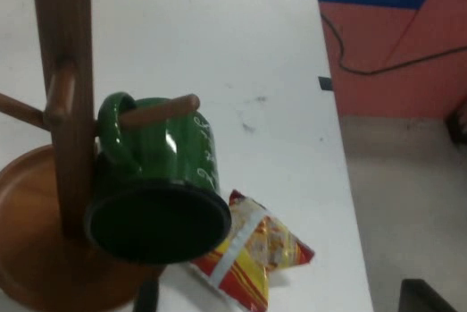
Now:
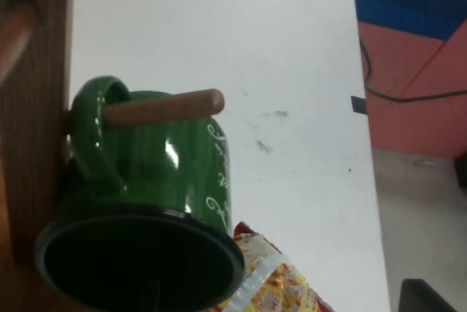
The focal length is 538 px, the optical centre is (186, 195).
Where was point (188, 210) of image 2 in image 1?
[186, 179]
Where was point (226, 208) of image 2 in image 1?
[213, 175]
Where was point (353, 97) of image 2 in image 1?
[320, 78]
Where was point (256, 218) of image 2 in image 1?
[247, 186]
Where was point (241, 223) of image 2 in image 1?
[234, 191]
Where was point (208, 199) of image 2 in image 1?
[199, 170]
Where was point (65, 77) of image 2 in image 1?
[93, 98]
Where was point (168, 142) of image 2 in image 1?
[167, 133]
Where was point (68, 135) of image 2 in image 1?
[96, 137]
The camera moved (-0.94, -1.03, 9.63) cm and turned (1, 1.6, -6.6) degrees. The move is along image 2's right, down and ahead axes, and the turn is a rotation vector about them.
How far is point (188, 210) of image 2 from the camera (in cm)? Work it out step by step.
Same point in image 1: (186, 179)
Lens distortion: small
Without the rotation = (186, 179) rotated by (-1, -1.6, 6.6) degrees = (172, 188)
Disparity in y = 188 − 210 = -22 px
Pixels from centre = 188 − 195 = -7 px
Depth = (focal length × move down − pixels from centre × move ahead) ÷ disparity = (538 × (-1.03) − (-7) × 9.63) ÷ (-22) = (-554.14 − (-67.41)) ÷ (-22) = -486.73 ÷ (-22) = 22.1 cm
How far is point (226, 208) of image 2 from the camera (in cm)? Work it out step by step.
Same point in image 1: (213, 175)
Lens distortion: small
Without the rotation = (213, 175) rotated by (-1, -1.6, 6.6) degrees = (200, 187)
Disparity in x = 200 − 226 = -26 px
Pixels from centre = 200 − 186 = 14 px
Depth = (focal length × move right − pixels from centre × move ahead) ÷ disparity = (538 × (-0.94) − 14 × 9.63) ÷ (-26) = (-505.72 − 134.82) ÷ (-26) = -640.54 ÷ (-26) = 24.6 cm
